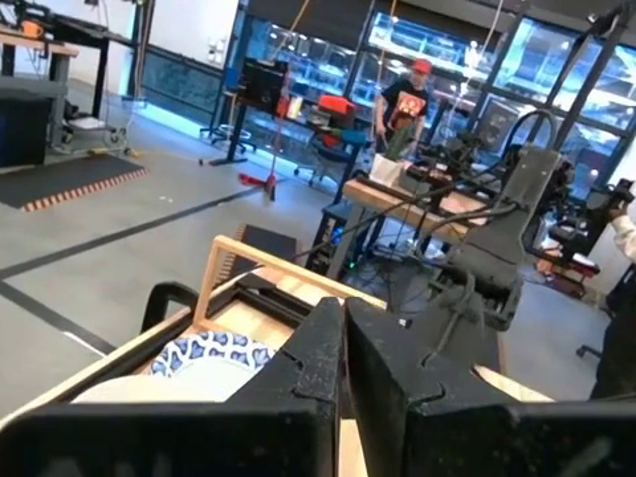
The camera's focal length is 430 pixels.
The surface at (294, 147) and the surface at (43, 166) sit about 2.62 m from each other.
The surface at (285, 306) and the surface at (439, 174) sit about 1.38 m from each other.
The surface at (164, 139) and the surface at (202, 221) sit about 2.23 m from each other.
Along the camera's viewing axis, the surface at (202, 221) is 3.19 m out.
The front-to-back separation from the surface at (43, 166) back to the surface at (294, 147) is 1.82 m.
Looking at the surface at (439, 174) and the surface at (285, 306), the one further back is the surface at (439, 174).
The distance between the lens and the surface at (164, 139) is 4.95 m.
